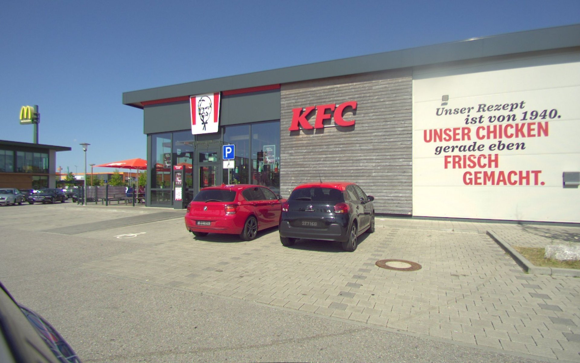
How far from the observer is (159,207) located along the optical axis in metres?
16.7

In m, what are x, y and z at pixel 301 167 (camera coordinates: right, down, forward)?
(0.69, -0.56, 12.86)

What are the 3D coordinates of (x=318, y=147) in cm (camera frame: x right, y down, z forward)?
(139, -134, 1256)

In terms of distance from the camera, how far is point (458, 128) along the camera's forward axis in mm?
10440

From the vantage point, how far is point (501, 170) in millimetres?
9882

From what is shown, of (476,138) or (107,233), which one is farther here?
(476,138)

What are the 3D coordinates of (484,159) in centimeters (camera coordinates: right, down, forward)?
(665, -69, 1009)

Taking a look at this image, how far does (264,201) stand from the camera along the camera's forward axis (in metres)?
8.46

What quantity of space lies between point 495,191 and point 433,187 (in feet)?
6.00

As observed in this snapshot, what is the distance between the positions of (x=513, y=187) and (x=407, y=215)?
3344 mm

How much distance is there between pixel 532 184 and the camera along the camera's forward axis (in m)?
9.53

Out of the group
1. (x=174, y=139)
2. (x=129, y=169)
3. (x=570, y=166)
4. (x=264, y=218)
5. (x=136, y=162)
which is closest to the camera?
(x=264, y=218)

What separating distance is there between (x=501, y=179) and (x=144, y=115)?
17.2 m

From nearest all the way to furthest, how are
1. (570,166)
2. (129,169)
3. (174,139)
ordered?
(570,166), (174,139), (129,169)

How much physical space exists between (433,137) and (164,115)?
527 inches

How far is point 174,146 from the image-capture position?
16569 mm

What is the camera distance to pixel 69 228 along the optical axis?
10248 mm

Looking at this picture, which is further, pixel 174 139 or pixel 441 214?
pixel 174 139

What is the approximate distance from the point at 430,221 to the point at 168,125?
44.3 ft

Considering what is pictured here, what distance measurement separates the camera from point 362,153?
1178 cm

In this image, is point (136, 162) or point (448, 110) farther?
point (136, 162)

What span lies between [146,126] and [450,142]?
50.1 ft

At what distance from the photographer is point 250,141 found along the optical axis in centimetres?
1419
